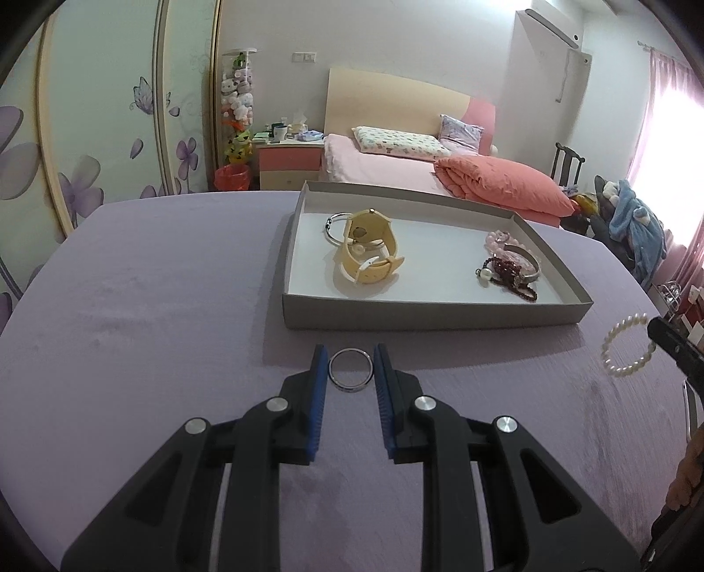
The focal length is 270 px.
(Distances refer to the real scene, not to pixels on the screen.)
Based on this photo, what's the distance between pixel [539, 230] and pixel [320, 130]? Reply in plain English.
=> Close to 75.9 in.
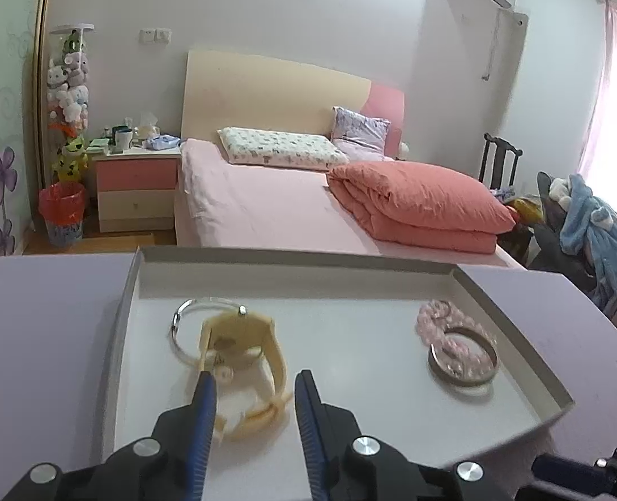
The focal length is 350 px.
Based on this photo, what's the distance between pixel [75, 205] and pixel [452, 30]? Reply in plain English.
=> Close to 112.8 in.
